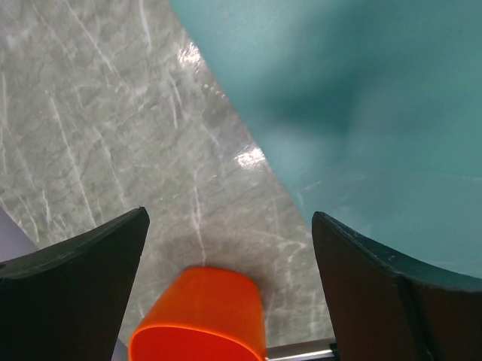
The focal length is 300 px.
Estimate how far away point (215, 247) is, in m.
0.265
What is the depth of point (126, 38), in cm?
19.7
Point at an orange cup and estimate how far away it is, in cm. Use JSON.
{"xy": [206, 317], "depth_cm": 21.4}
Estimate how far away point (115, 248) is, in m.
0.112
